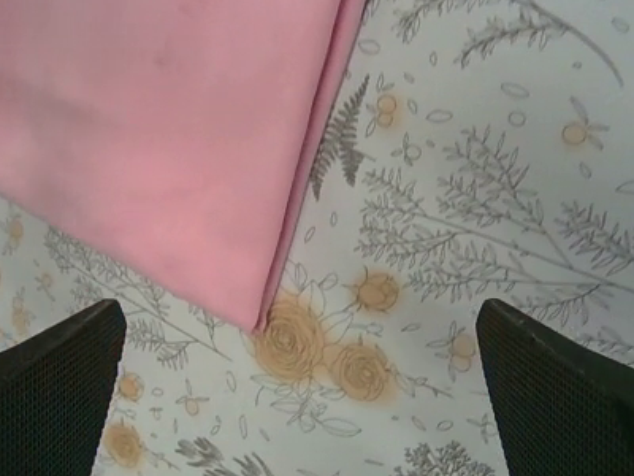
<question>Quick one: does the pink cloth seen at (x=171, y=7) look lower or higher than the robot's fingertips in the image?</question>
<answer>The pink cloth seen at (x=171, y=7) is higher in the image.</answer>
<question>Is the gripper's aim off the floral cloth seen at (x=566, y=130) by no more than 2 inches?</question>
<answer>No.</answer>
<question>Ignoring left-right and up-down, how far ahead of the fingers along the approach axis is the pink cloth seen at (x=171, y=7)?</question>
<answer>Estimated 19.7 centimetres.</answer>
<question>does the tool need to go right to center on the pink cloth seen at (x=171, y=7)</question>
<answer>No.</answer>
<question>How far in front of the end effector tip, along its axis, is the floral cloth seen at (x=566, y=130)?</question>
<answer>10.2 centimetres along the approach axis.</answer>
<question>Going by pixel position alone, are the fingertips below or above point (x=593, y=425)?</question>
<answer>In the camera image, the fingertips are above point (x=593, y=425).</answer>
